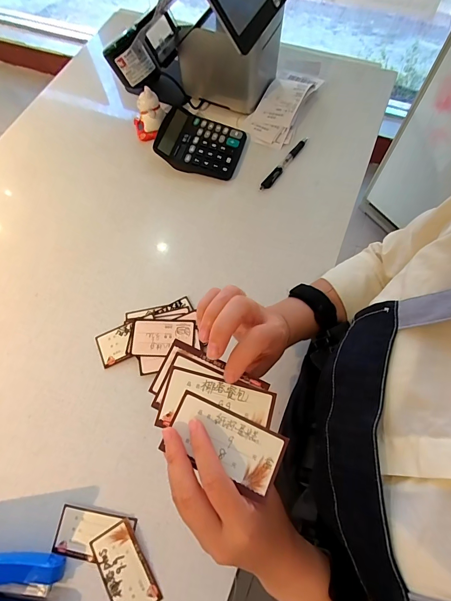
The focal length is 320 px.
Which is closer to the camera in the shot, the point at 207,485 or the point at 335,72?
the point at 207,485

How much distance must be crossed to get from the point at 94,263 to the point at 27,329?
0.138 m

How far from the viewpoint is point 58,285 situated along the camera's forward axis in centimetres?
50.5

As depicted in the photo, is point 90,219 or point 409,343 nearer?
point 409,343

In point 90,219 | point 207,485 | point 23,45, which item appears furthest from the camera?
point 23,45

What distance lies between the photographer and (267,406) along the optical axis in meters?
0.255

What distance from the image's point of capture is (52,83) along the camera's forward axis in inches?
79.92

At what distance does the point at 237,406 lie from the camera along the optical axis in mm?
257

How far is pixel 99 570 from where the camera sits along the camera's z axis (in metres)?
0.358

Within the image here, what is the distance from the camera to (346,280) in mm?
384

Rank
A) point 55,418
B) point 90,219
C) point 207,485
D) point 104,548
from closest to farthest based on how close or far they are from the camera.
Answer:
point 207,485 < point 104,548 < point 55,418 < point 90,219

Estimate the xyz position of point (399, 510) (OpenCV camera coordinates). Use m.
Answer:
(0.108, 0.130, 0.200)

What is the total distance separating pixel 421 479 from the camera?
0.649 feet

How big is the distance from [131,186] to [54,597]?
1.884 ft

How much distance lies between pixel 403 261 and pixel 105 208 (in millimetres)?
476

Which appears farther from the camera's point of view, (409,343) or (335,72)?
(335,72)

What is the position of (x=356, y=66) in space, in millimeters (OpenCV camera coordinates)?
(261, -465, 642)

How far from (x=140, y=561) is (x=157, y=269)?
1.219 feet

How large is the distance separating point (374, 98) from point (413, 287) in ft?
1.922

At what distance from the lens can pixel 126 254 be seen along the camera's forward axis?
526 millimetres

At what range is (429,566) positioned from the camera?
181 millimetres

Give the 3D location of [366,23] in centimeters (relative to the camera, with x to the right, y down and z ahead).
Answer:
(85.3, -167.4, 195.0)

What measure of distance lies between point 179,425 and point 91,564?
249 millimetres
